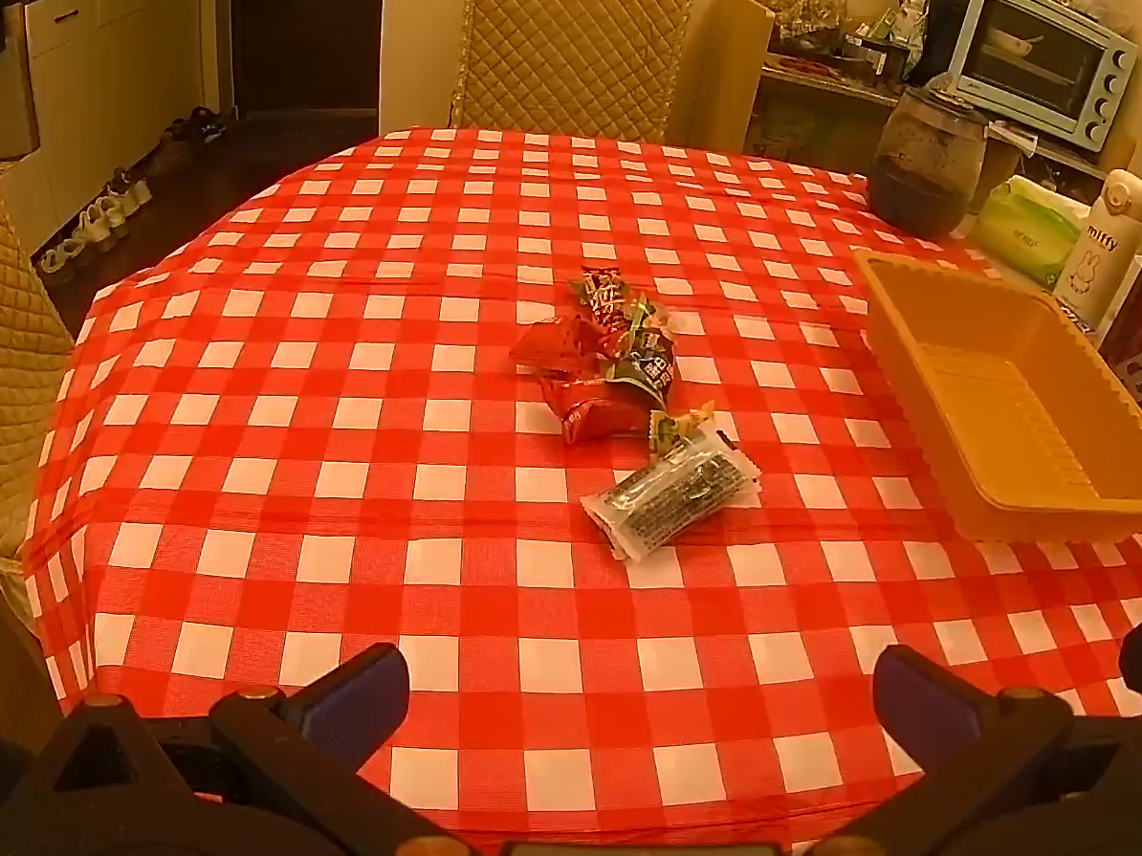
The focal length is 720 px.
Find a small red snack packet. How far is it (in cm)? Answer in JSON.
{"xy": [589, 405], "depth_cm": 40.5}
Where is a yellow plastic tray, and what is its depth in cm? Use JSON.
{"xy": [1035, 444], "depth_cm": 50.5}
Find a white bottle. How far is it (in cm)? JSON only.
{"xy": [1093, 271], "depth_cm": 64.1}
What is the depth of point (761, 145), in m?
1.510
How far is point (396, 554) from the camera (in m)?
0.340
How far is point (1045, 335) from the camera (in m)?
0.553
